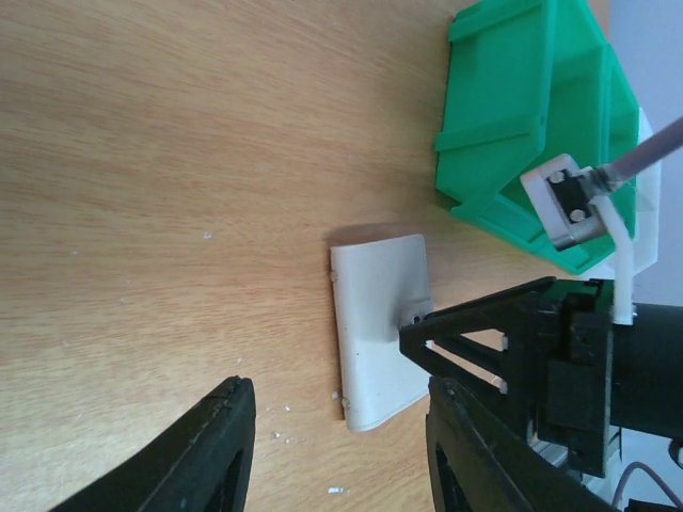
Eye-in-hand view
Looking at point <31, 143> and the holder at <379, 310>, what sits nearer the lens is point <31, 143>.
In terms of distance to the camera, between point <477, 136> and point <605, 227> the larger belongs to point <477, 136>.
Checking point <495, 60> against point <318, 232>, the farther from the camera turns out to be point <495, 60>.
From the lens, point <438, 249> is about 31.1 cm away.
